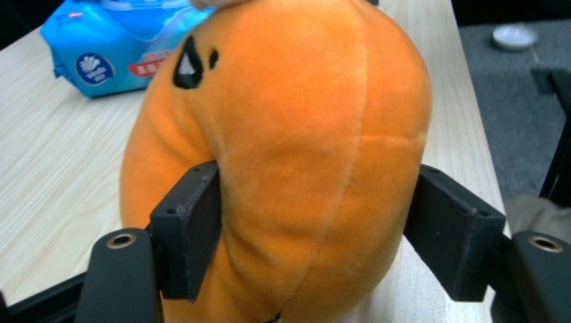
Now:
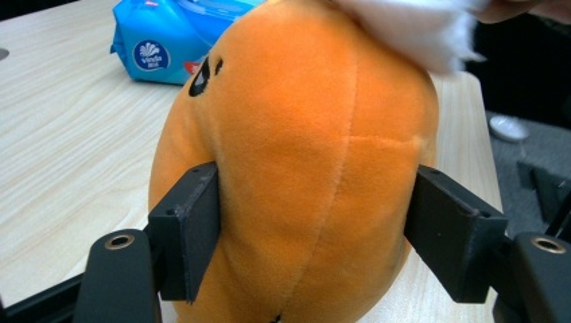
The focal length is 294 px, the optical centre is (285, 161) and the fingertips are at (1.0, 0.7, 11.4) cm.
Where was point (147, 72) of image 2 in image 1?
[97, 86]
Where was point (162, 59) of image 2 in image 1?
[106, 70]
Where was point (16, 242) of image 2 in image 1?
out of view
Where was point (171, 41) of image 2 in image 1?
[107, 48]
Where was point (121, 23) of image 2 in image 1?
[53, 44]
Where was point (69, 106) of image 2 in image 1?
[32, 142]
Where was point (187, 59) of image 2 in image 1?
[129, 62]
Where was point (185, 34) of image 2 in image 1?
[117, 37]
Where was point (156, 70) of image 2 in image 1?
[105, 82]
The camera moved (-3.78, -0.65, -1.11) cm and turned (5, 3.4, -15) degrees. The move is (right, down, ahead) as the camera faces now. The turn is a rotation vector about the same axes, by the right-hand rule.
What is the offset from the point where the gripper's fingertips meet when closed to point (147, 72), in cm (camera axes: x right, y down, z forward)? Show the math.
Same point in image 1: (97, 86)
Lens distortion: small
With the camera's turn undone = (97, 86) rotated by (-5, -3.4, 15) degrees = (100, 62)
Parallax in x = 100 − 147 = -47 px
Pixels from centre = 100 − 285 = -185 px
Depth = (focal length × move right − pixels from centre × move ahead) / parallax = (294 × (-3.78) − (-185) × (-1.11)) / (-47) = (-1111.32 − 205.35) / (-47) = -1316.67 / (-47) = 28.0 cm
Right of the camera ≈ -13.3 cm
Down from the camera ≈ -8.7 cm
Offset = (right, down, depth) − fingertips = (-13.3, -8.7, 28.0) − (1.0, 0.7, 11.4) = (-14.3, -9.4, 16.6) cm
Between the fingers? no
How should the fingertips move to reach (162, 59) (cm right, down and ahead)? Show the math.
Same point in image 1: (106, 70)
Lens distortion: small
With the camera's turn undone = (106, 70) rotated by (-5, -3.4, 15) degrees = (114, 49)
Parallax in x = 114 − 162 = -48 px
Pixels from centre = 114 − 285 = -171 px
Depth = (focal length × move right − pixels from centre × move ahead) / parallax = (294 × (-3.78) − (-171) × (-1.11)) / (-48) = (-1111.32 − 189.81) / (-48) = -1301.13 / (-48) = 27.1 cm
Right of the camera ≈ -11.5 cm
Down from the camera ≈ -9.5 cm
Offset = (right, down, depth) − fingertips = (-11.5, -9.5, 27.1) − (1.0, 0.7, 11.4) = (-12.5, -10.2, 15.7) cm
Between the fingers? no
